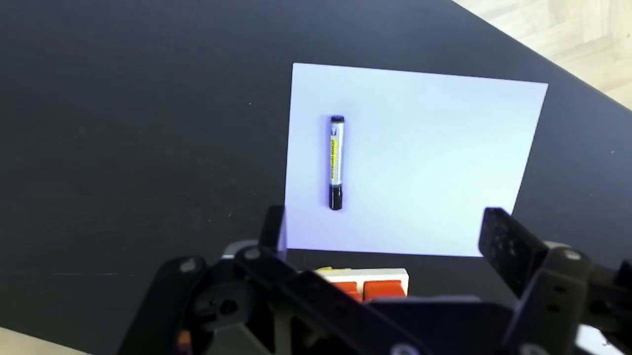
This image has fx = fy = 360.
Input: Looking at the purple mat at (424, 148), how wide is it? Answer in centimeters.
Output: 32.9 centimeters
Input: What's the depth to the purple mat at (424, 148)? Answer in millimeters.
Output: 486 millimeters
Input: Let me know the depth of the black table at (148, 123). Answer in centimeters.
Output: 45.6 centimeters
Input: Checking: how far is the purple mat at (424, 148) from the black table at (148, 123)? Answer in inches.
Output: 14.1 inches
